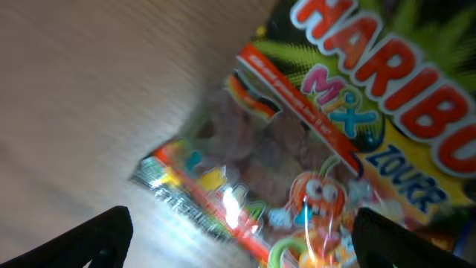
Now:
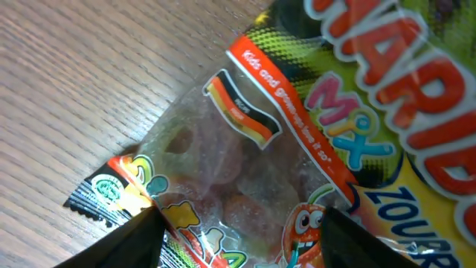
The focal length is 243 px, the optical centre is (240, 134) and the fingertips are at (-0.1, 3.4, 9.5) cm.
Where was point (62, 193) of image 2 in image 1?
[126, 171]
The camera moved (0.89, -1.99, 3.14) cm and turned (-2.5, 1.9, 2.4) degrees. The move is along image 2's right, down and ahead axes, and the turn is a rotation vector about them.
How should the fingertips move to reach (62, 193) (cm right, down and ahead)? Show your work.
In image 1: (126, 171)
Lens distortion: small
Without the rotation = (126, 171) rotated by (2.5, -1.9, -2.4) degrees = (118, 166)
Shift in x = 118 - 62 = 56 px
Pixels from centre = 118 - 240 = -122 px
Depth = (focal length * move right - pixels from centre * move ahead) / shift = (243 * 0.89 - (-122) * 3.14) / 56 = (216.27 - (-383.08)) / 56 = 599.35 / 56 = 10.7 cm
Right of the camera = (x - centre x) * depth / focal length = (62 - 240) * 10.7 / 243 = -7.8 cm
Down from the camera = (y - centre y) * depth / focal length = (193 - 134) * 10.7 / 243 = 2.6 cm
Offset = (right, down, depth) - fingertips = (-7.8, 2.6, 10.7) - (-0.1, 3.4, 9.5) = (-7.7, -0.8, 1.2) cm
Between the fingers? no
